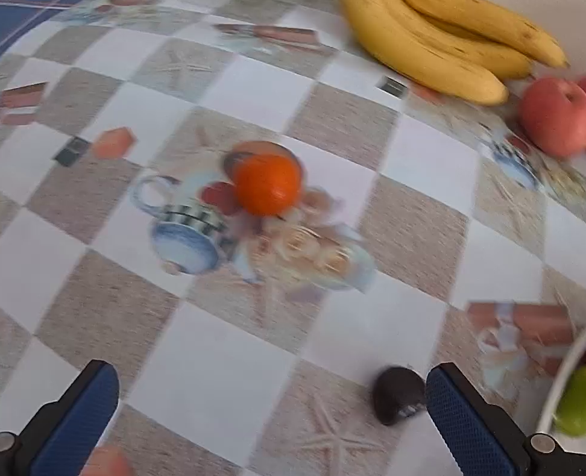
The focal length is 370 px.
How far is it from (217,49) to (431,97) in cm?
18.0

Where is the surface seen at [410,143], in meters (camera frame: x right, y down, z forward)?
(0.083, -0.066, 0.244)

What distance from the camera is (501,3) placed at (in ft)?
0.96

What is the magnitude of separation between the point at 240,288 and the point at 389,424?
0.336 feet

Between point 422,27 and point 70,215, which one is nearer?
point 70,215

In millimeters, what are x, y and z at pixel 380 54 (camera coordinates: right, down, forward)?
(74, -152, 274)

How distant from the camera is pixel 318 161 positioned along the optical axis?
0.756ft

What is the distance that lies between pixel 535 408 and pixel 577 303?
0.09 m

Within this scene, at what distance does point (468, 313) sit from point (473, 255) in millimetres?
38

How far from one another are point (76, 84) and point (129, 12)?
12.0 centimetres

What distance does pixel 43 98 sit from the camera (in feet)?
0.79

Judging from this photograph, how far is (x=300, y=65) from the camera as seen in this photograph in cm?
27.1

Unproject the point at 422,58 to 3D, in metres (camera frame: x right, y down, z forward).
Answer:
(0.105, -0.144, 0.258)

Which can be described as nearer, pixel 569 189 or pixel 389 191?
pixel 389 191

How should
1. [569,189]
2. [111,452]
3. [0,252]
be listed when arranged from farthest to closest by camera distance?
[569,189] > [0,252] > [111,452]

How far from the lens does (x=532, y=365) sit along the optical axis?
0.604ft

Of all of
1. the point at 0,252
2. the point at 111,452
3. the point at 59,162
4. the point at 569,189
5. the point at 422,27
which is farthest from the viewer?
the point at 422,27

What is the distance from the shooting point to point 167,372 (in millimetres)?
167

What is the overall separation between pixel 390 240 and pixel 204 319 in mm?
113

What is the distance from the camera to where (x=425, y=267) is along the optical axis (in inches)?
8.09

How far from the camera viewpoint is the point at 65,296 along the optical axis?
17.7cm

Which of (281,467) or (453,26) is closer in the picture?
(281,467)

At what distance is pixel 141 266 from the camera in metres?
0.19
